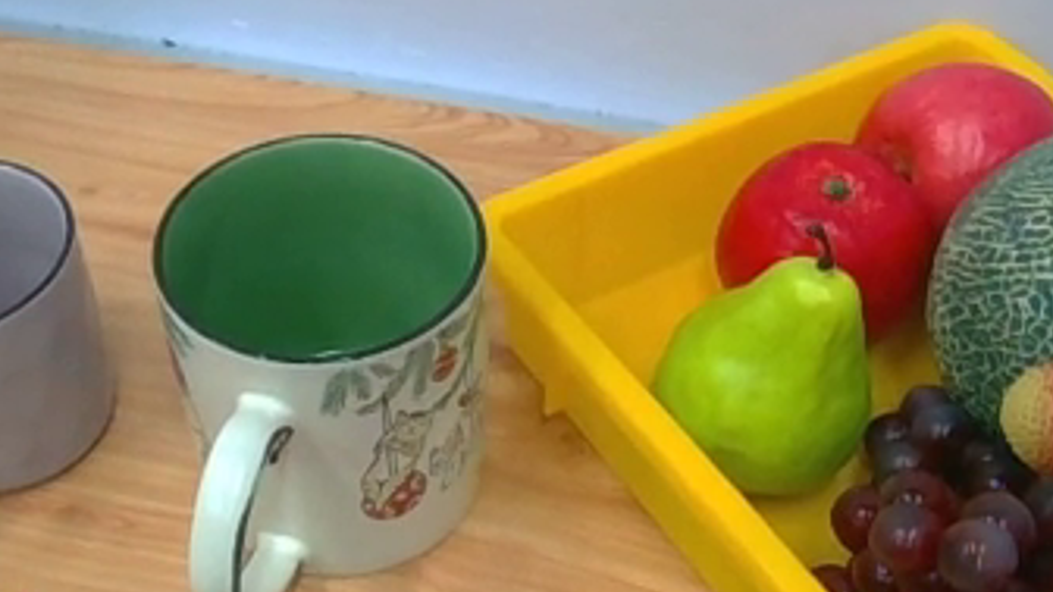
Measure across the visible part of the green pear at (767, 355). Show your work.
Actual size ≈ 6.9 cm
Endpoints: (716, 299), (853, 449)
Apparent size = √((853 - 716)² + (449 - 299)²) = 203 px
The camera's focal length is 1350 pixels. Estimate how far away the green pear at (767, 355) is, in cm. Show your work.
Depth = focal length × actual size / apparent size = 1350 × 6.9 / 203 = 45.9 cm
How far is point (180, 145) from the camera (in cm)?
60.9
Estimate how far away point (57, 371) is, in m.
0.456
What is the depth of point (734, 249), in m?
0.497
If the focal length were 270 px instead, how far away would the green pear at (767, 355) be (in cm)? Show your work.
Depth = focal length × actual size / apparent size = 270 × 6.9 / 203 = 9.2 cm
